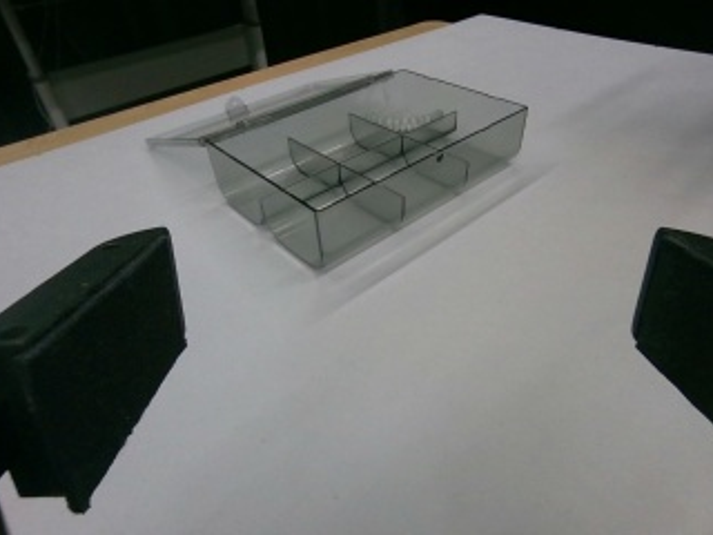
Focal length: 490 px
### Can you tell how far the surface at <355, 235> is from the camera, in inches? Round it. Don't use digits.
eleven inches

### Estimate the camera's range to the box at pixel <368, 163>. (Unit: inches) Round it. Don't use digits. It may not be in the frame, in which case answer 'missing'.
fourteen inches

